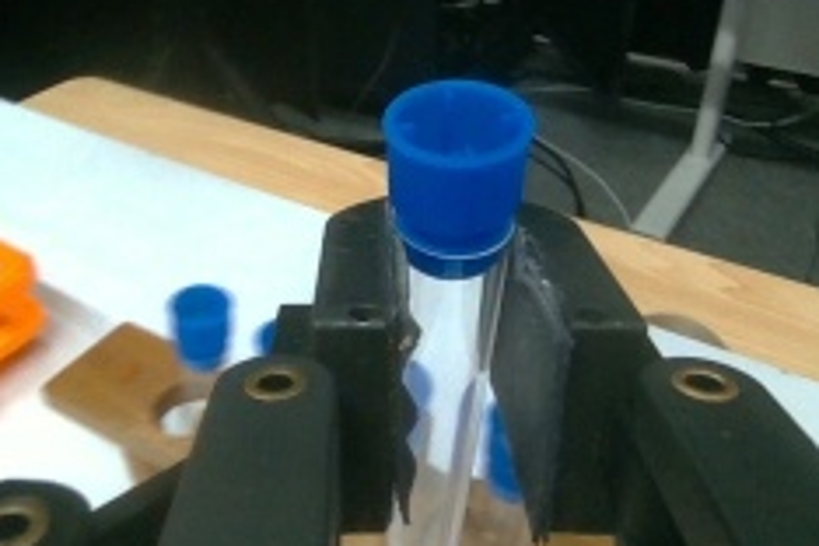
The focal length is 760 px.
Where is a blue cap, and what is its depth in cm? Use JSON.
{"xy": [456, 124], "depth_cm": 7.6}
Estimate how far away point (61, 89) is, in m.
0.669
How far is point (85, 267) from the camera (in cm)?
41.9
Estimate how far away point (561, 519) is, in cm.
8.1
